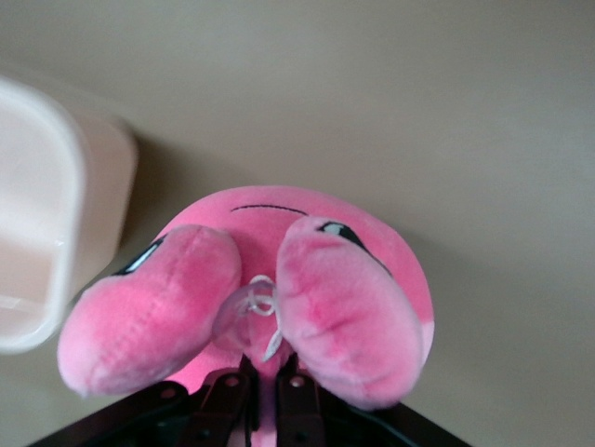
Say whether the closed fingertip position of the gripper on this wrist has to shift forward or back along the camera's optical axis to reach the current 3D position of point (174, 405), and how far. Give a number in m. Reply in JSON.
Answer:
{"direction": "back", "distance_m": 0.058}

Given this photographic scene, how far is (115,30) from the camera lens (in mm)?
374

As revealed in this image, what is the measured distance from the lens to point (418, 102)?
1.242 ft

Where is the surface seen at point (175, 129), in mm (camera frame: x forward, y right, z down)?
(401, -139, -106)

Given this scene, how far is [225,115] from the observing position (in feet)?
1.291

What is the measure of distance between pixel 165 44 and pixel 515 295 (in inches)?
19.46

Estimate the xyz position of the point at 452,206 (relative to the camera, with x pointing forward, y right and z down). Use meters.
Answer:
(0.409, 0.174, -0.021)

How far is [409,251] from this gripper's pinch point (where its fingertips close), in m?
0.082

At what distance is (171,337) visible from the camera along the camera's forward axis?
101mm

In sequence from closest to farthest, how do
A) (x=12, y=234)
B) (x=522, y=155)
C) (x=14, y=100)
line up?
(x=14, y=100) < (x=522, y=155) < (x=12, y=234)

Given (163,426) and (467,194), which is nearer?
(163,426)

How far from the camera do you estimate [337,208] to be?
0.524 feet

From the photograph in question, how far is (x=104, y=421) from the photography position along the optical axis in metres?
0.097

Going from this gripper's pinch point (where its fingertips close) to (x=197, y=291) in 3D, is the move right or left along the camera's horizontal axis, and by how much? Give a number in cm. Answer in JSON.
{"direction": "left", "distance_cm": 2.1}

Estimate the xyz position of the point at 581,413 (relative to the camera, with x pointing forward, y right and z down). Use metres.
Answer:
(0.480, 0.378, 0.252)

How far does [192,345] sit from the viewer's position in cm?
10.6

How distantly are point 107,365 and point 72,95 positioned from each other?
405 mm

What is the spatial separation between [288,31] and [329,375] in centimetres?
35.8

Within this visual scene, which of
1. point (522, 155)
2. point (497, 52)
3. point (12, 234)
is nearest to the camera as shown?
point (497, 52)

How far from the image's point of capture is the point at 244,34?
1.210ft

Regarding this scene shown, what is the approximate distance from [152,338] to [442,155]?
37.1 cm

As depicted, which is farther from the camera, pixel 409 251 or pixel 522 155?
pixel 522 155

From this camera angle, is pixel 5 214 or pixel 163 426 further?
pixel 5 214

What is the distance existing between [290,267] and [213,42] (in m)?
0.339

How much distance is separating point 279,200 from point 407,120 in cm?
28.1

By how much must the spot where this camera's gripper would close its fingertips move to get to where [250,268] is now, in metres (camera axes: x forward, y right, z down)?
(-0.029, -0.008, -0.043)

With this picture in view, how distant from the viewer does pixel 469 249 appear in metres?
0.422
